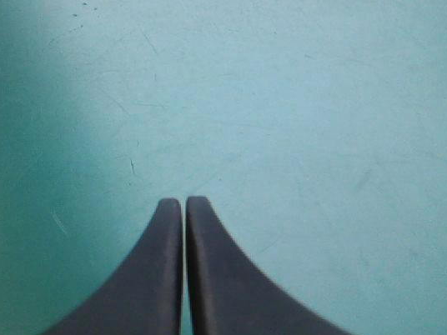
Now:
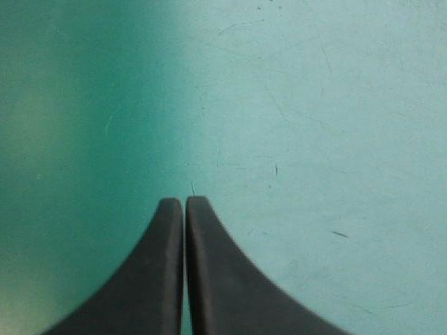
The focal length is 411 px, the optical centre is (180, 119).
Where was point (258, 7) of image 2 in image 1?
[75, 15]
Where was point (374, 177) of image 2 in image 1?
[220, 139]
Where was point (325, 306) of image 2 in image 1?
hidden
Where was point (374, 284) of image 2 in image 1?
[244, 236]
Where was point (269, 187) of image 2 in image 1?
[130, 184]
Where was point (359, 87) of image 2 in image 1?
[187, 61]
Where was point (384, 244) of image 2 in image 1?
[243, 196]
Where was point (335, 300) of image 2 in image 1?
hidden
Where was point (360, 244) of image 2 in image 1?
[223, 205]
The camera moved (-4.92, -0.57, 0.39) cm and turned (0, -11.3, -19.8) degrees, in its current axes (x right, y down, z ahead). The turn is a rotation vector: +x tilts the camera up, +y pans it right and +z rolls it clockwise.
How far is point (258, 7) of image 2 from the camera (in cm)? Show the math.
Same point in image 1: (75, 15)
Lens distortion: small
Without the rotation = (75, 15) rotated by (0, 11.3, 19.8) degrees = (197, 2)
Disparity in x = 197 - 258 = -61 px
Pixels from centre = 197 - 180 = 17 px
Depth = (focal length × move right - pixels from centre × move ahead) / disparity = (411 × (-4.92) - 17 × 0.39) / (-61) = (-2022.12 - 6.63) / (-61) = -2028.75 / (-61) = 33.3 cm
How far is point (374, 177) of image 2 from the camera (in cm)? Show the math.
Same point in image 1: (220, 139)
Lens distortion: small
Without the rotation = (220, 139) rotated by (0, 11.3, 19.8) degrees = (293, 167)
Disparity in x = 293 - 374 = -81 px
Pixels from centre = 293 - 180 = 113 px
Depth = (focal length × move right - pixels from centre × move ahead) / disparity = (411 × (-4.92) - 113 × 0.39) / (-81) = (-2022.12 - 44.07) / (-81) = -2066.19 / (-81) = 25.5 cm
